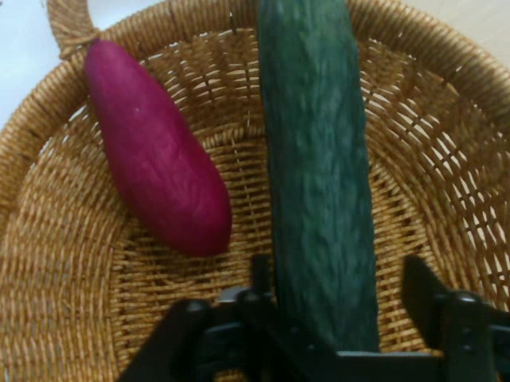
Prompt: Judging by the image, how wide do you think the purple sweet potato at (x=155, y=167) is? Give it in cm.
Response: 4.3 cm

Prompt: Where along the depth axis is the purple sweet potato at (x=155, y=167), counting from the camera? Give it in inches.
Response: 8.7 in

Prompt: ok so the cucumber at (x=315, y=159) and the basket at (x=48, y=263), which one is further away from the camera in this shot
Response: the basket

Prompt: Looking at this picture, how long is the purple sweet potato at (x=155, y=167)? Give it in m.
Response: 0.113 m

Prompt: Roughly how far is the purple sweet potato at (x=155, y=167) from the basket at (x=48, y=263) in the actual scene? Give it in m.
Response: 0.087 m

